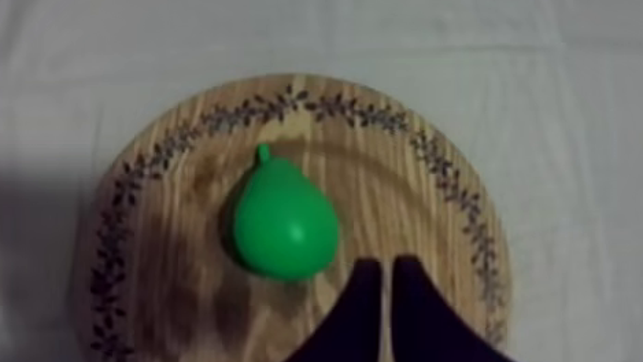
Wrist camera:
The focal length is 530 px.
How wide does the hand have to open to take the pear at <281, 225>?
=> 73 mm
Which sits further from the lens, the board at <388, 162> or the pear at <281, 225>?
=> The board
